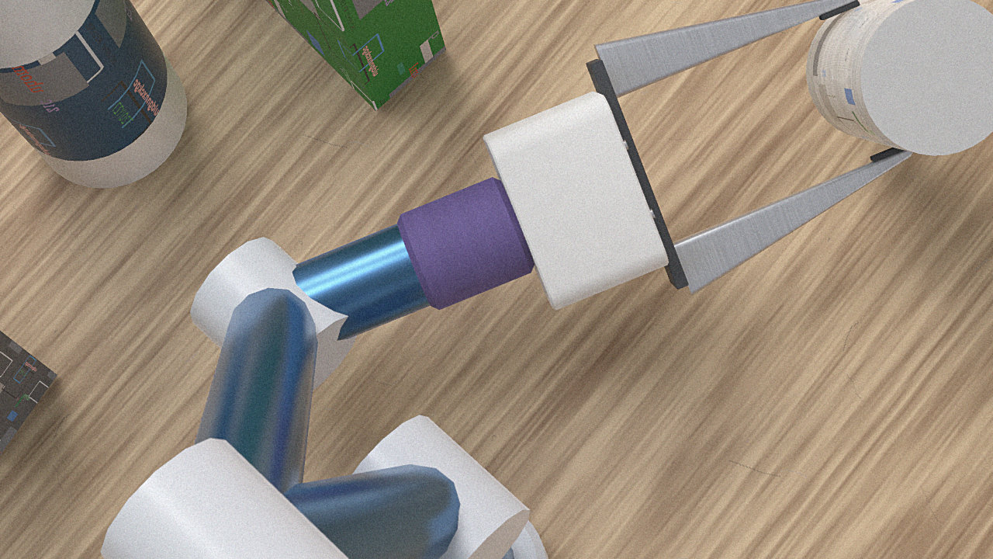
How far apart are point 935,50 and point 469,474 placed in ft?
0.883

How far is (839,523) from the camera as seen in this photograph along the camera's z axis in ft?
2.855

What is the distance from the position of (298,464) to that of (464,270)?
0.200 m

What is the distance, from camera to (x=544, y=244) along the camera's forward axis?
79.5 cm

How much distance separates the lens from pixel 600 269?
79.9 centimetres

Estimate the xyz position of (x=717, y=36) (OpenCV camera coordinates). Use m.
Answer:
(0.102, -0.112, 0.808)

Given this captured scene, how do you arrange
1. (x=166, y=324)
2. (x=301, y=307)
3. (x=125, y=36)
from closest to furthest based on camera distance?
(x=301, y=307) < (x=125, y=36) < (x=166, y=324)

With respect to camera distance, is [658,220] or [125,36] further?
[125,36]

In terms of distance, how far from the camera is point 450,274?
79.7 cm

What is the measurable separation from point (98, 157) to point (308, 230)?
117 millimetres

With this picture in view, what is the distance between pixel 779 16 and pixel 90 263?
0.399 meters

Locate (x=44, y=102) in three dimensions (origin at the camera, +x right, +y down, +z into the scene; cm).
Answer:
(-22.2, -8.7, 86.1)

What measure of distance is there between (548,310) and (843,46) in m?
0.224

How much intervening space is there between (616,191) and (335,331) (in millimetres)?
144

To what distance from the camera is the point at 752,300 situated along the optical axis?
0.911 metres

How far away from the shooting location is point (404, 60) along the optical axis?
94.6cm

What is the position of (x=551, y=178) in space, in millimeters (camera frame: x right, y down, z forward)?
(25, -46, 791)

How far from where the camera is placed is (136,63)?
0.894m

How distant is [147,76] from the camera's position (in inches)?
35.82

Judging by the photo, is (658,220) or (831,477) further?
(831,477)

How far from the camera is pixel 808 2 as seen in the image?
80.9 centimetres

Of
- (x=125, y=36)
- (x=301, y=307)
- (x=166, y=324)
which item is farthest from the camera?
(x=166, y=324)

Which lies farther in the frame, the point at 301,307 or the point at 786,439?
the point at 786,439
